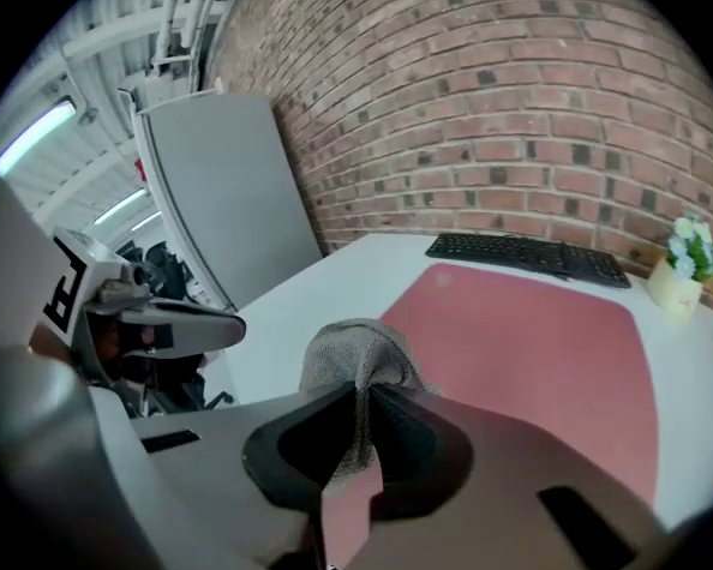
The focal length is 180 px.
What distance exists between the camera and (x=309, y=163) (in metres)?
0.717

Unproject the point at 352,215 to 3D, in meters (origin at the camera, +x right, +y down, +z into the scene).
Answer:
(-0.019, -0.287, 0.722)

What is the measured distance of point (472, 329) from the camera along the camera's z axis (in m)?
0.209

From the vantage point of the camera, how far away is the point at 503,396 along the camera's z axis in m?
0.127

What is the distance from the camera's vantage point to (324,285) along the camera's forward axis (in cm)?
42.6

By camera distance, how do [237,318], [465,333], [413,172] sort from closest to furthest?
[237,318], [465,333], [413,172]

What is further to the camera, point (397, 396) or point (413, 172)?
point (413, 172)

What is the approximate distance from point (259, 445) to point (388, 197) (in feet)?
2.095

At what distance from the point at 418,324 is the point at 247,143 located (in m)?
0.857

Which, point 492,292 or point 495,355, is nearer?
point 495,355

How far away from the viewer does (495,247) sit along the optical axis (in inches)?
12.86

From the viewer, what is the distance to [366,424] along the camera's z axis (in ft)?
0.312

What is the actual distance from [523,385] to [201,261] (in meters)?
0.859

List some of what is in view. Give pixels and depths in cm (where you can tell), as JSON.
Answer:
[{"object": "brick wall", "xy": [522, 111]}, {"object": "cloth", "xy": [355, 347], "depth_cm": 11.3}]

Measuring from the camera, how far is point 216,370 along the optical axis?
4.027ft

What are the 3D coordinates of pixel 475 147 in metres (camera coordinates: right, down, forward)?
(0.273, -0.328, 0.316)

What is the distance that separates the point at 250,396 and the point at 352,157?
71.1cm

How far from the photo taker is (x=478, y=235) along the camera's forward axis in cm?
38.9
